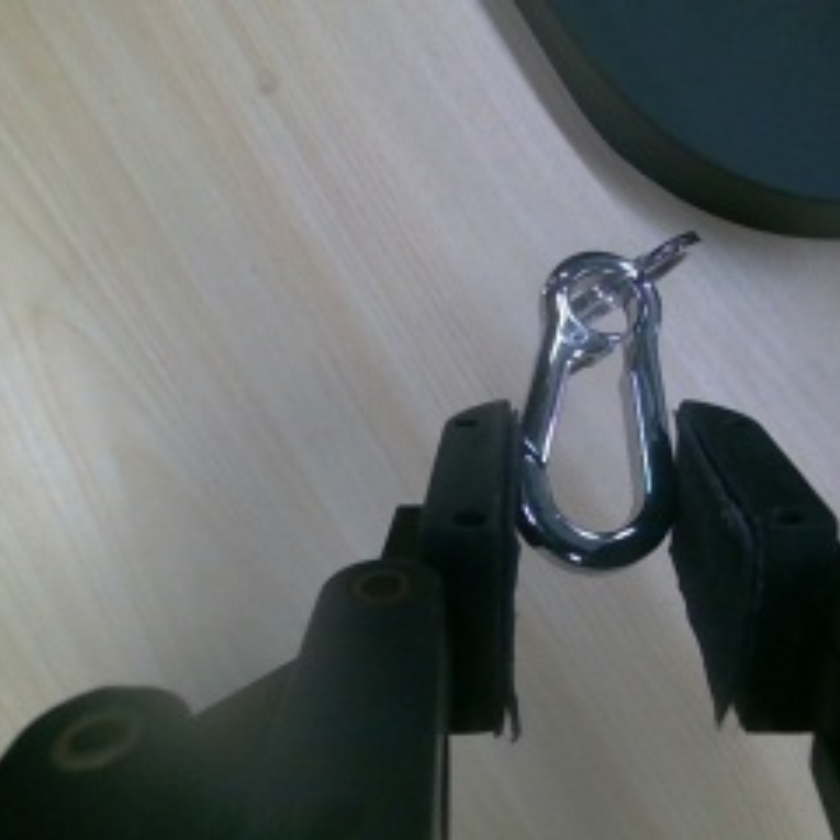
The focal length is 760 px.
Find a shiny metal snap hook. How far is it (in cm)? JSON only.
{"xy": [596, 285], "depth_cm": 11.7}
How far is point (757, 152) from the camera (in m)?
0.186
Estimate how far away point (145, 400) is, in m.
0.191
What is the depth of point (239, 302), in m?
0.191
